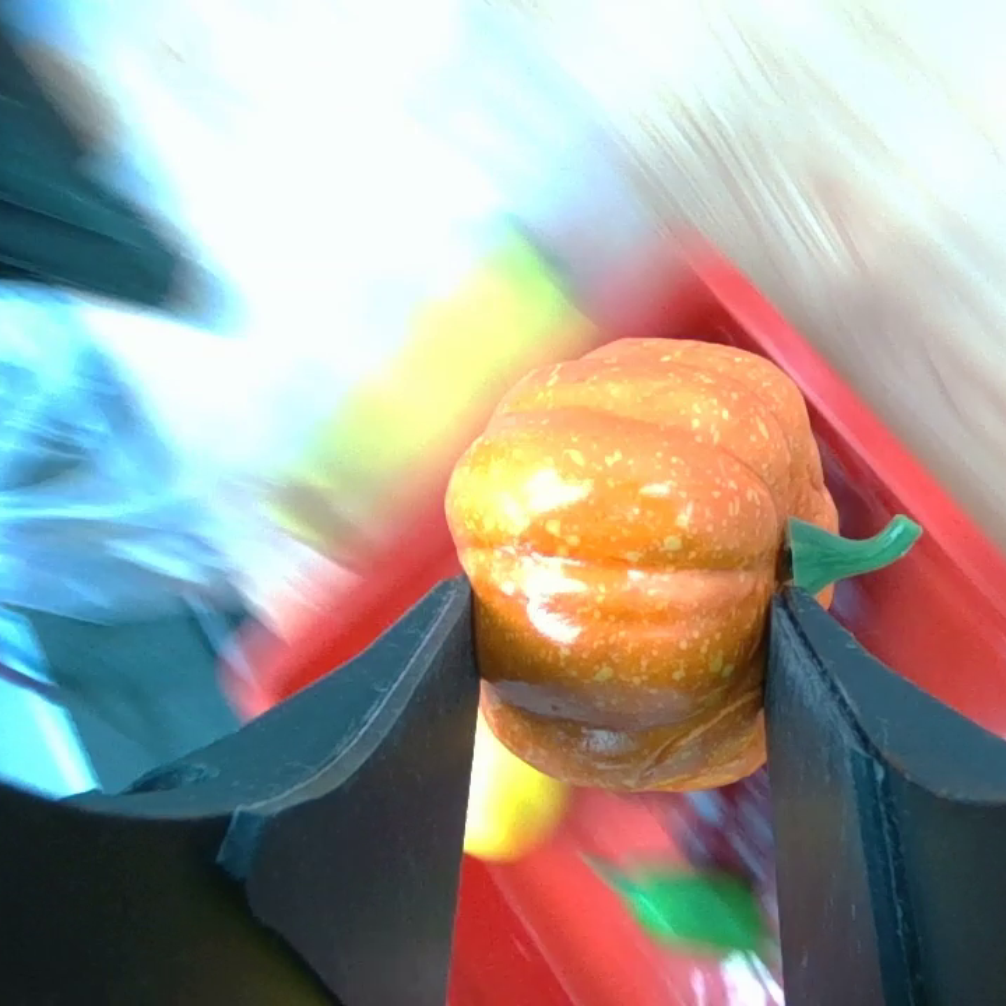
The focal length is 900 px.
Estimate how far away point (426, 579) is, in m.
0.44
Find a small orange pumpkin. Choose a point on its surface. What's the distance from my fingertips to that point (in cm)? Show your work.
Where the fingertips would meet: at (612, 604), depth: about 14.9 cm
Small orange pumpkin: at (636, 477), depth: about 12.4 cm
Forward = object depth - fingertip depth = 12.4 - 14.9 = -2.5 cm
Right of the fingertips: about 0.3 cm
Down from the fingertips: about -2.0 cm
Distance = sqrt(forward^2 + right^2 + down^2) = sqrt((-2.5)^2 + 0.3^2 + (-2.0)^2) = 3.2 cm
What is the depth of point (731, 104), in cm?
43.6
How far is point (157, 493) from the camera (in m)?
0.54
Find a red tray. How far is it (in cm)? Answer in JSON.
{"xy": [946, 612], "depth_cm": 37.9}
